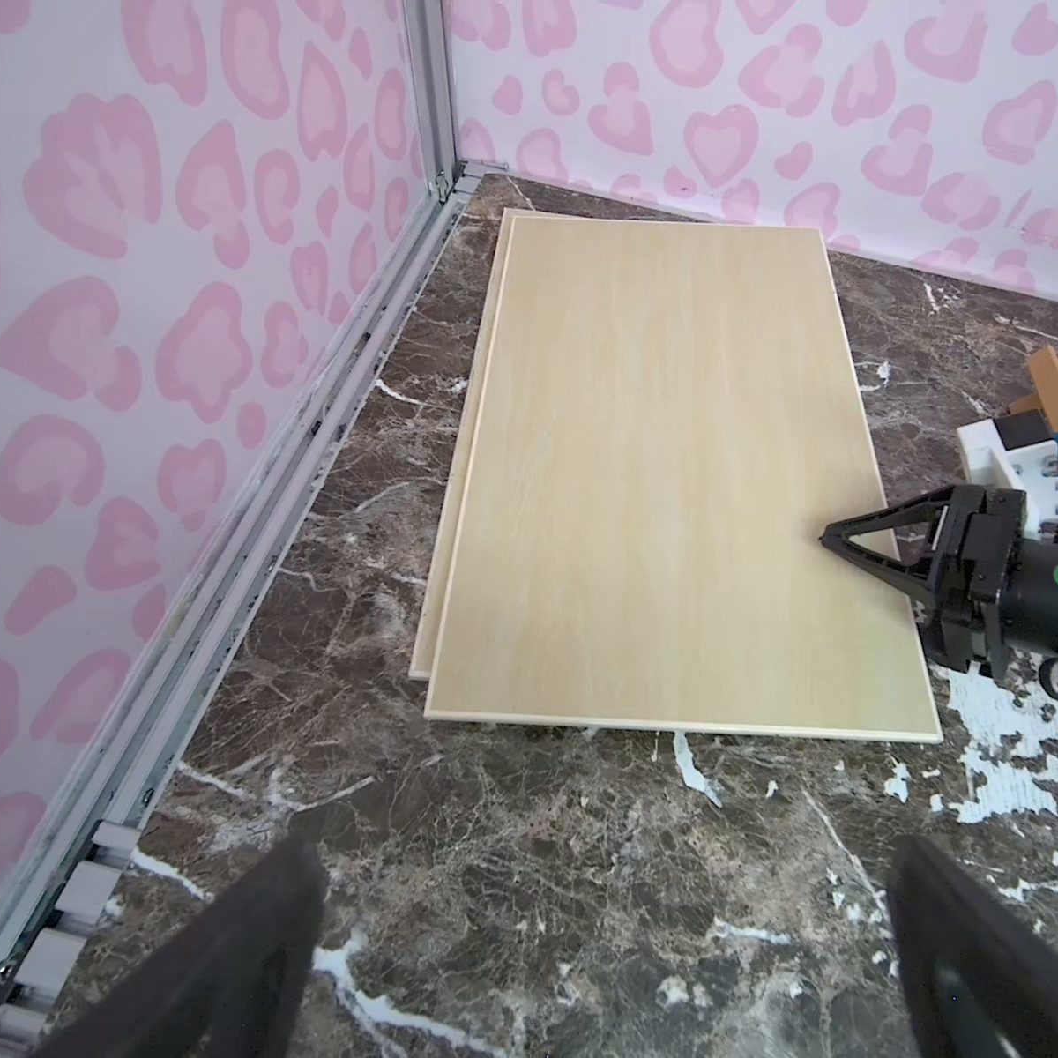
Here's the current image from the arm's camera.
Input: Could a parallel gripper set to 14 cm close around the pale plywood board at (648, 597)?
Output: No
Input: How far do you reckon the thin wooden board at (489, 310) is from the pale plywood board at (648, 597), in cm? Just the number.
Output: 28.1
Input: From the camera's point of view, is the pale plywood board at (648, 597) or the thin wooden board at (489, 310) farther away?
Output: thin wooden board
